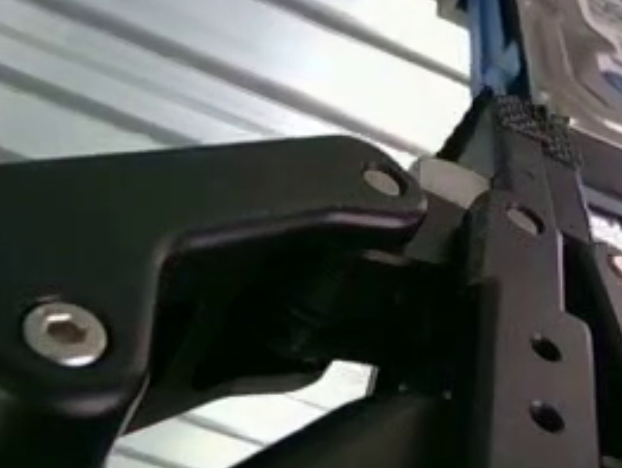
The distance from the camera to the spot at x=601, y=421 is 10 cm.
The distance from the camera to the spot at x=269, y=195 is 10 cm.
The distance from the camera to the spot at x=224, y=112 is 40 cm.
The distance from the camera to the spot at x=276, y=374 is 11 cm.
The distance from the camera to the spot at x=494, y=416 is 8 cm.
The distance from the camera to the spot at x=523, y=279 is 10 cm.
